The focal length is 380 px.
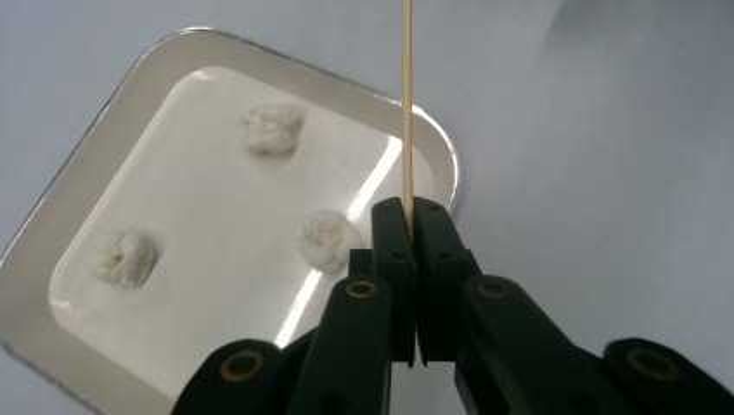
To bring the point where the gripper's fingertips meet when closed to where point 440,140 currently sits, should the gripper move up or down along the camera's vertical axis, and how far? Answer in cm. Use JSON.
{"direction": "up", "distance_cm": 3.3}

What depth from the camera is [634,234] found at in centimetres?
14.5

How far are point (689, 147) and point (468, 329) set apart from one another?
0.479 ft

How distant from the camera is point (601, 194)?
0.150 metres

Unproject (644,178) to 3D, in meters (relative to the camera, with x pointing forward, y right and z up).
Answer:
(0.149, 0.111, 0.012)

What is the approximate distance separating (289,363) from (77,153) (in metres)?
0.152

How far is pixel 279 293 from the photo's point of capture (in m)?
0.151

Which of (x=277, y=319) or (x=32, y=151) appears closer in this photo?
(x=277, y=319)

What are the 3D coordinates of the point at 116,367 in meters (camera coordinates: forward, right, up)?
(0.148, -0.100, -0.064)

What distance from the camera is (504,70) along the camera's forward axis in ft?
0.548

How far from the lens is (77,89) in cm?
18.6

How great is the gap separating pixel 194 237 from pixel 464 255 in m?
0.124

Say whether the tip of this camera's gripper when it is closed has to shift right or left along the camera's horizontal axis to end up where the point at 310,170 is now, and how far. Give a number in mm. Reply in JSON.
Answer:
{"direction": "left", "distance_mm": 34}

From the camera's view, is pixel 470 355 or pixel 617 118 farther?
pixel 617 118

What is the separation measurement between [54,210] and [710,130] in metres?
0.271

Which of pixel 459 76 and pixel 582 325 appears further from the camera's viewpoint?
pixel 459 76

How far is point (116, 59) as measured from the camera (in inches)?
7.40

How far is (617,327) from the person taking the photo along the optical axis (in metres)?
0.138

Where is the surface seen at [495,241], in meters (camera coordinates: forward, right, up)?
(0.150, 0.051, -0.013)

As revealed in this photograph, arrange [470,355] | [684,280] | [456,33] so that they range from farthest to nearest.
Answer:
1. [456,33]
2. [684,280]
3. [470,355]

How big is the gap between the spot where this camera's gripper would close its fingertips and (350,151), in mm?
60

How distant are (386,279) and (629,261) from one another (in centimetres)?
11.7

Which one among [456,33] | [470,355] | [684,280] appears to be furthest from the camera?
[456,33]

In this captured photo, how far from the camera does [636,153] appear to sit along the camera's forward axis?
0.500 ft

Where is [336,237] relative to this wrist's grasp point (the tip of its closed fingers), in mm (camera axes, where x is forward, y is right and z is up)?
(34, -22, -4)

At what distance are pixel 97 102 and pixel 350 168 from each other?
0.132 meters

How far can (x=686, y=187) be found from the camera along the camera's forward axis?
0.482ft
